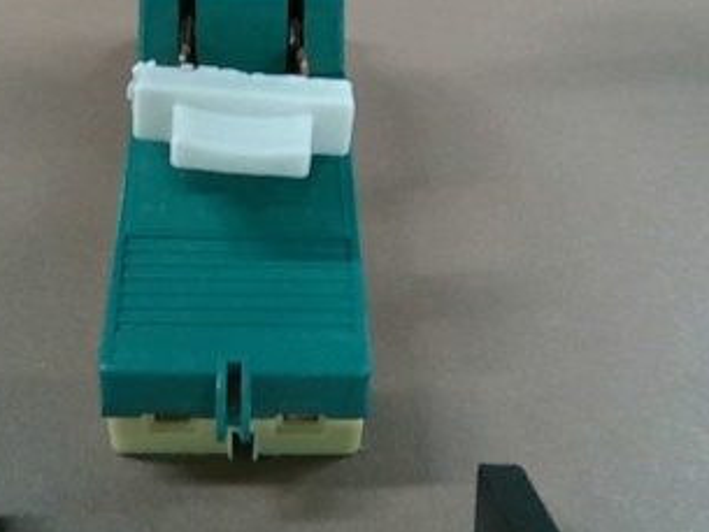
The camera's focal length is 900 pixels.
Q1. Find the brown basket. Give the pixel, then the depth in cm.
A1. This photo doesn't show any brown basket.

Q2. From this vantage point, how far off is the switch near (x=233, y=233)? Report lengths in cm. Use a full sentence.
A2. The depth of the switch near (x=233, y=233) is 15.7 cm.

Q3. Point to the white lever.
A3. (x=238, y=110)

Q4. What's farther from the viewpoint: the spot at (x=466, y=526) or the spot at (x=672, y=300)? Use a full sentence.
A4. Between the spot at (x=466, y=526) and the spot at (x=672, y=300), the one lying at greater depth is the spot at (x=672, y=300).

